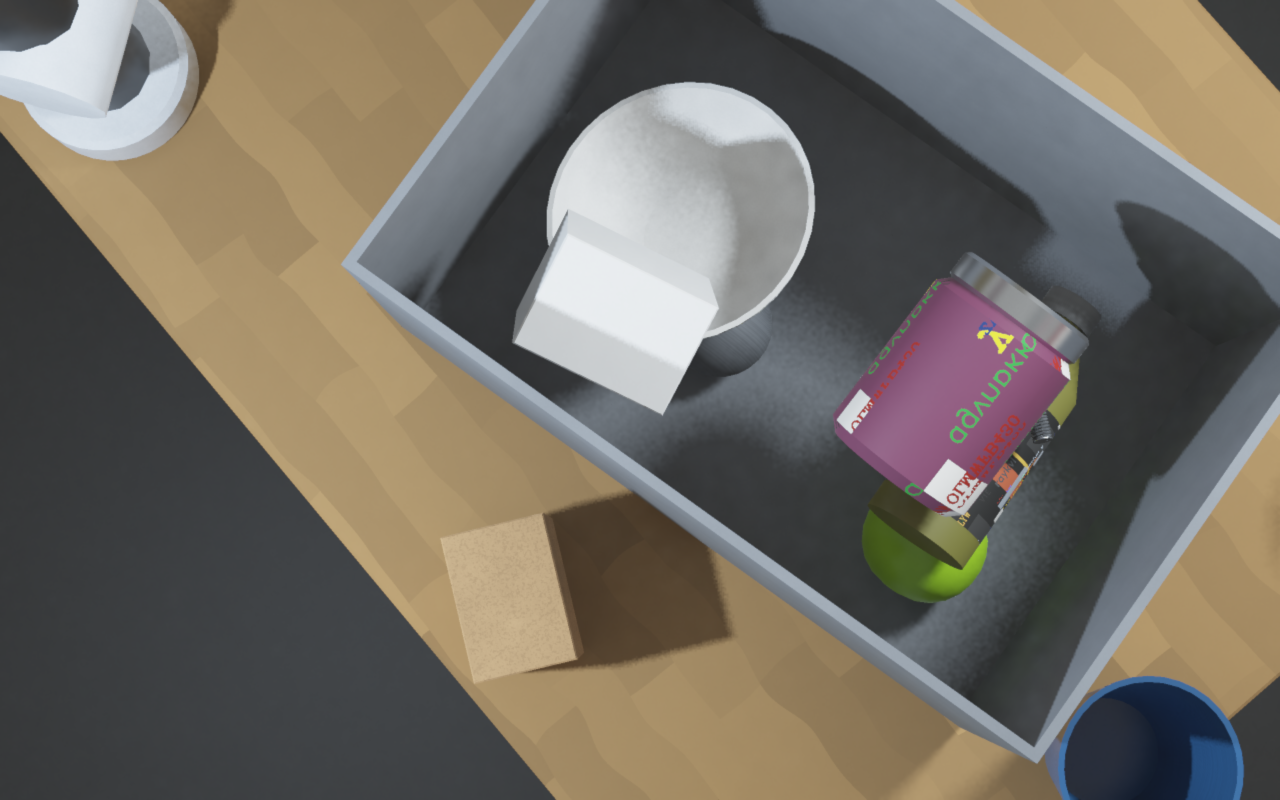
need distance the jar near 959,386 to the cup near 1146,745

I get 30.0 centimeters.

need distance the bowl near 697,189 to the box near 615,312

I get 16.4 centimeters.

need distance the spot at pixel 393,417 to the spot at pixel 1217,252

I get 44.9 centimeters.

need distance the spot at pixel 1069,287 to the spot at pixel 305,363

I get 42.8 centimeters.

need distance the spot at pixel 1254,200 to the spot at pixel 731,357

I get 31.4 centimeters.

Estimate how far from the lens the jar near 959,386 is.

Roughly 90.6 centimeters from the viewpoint.

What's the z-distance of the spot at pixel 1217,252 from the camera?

About 97.1 centimeters.

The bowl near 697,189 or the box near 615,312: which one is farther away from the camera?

The bowl is the more distant one.

